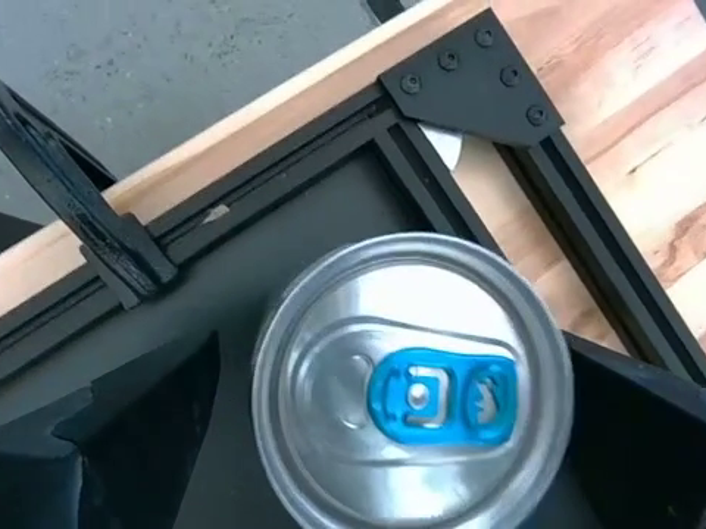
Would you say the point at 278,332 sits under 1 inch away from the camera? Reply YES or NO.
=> NO.
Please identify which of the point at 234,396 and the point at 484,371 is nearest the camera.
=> The point at 484,371.
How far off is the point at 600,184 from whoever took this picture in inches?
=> 9.2 inches.
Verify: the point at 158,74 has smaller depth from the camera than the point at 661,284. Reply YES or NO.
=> NO.
